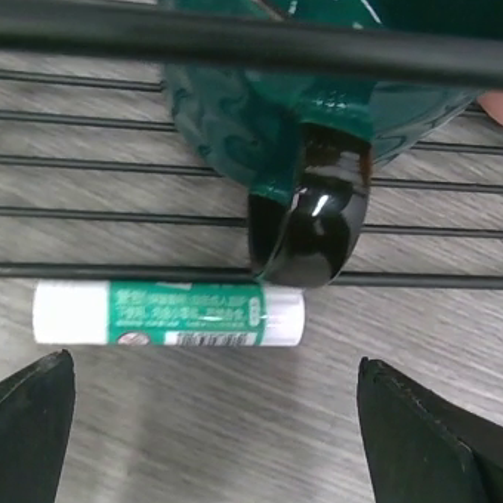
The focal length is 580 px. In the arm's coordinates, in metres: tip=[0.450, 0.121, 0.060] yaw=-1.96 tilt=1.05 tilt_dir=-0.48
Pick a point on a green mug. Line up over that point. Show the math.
Green mug: pixel (302, 139)
Spot straight below the gripper: (196, 381)
Gap right in the picture: about 0.011 m
Gap up in the picture: about 0.044 m
Picture right, in the arm's axes = (cos(yaw), sin(yaw)) = (cos(-1.96), sin(-1.96)) = (-0.379, -0.925)
Picture up, in the arm's axes = (-sin(yaw), cos(yaw)) = (0.925, -0.379)
Move = gap right * picture right + gap up * picture up = 0.011 * (-0.379, -0.925) + 0.044 * (0.925, -0.379) = (0.037, -0.027) m
Goal = tip + move = (0.450, 0.121) + (0.037, -0.027) = (0.487, 0.094) m
Distance to move = sqrt(0.037^2 + (-0.027)^2) = 0.046 m
Already lined up (within 0.02 m)? 0.046 >= 0.02, so no
